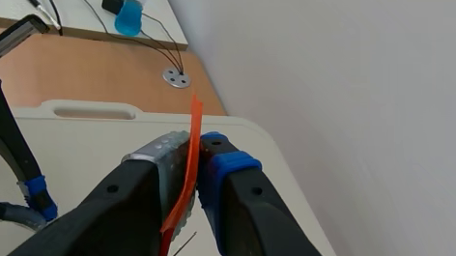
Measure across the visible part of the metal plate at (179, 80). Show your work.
True size ≈ 7.3 cm
Opposite edges: (162, 73), (189, 84)
Size in pixels = √((189 − 162)² + (84 − 73)²) = 29 px
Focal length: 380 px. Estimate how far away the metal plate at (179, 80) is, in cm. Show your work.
Depth = focal length × true size / size in pixels = 380 × 7.3 / 29 = 95.7 cm
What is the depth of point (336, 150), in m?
0.68
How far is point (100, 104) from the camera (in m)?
0.52
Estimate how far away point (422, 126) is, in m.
0.55
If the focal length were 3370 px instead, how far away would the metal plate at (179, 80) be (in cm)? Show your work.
Depth = focal length × true size / size in pixels = 3370 × 7.3 / 29 = 848.3 cm
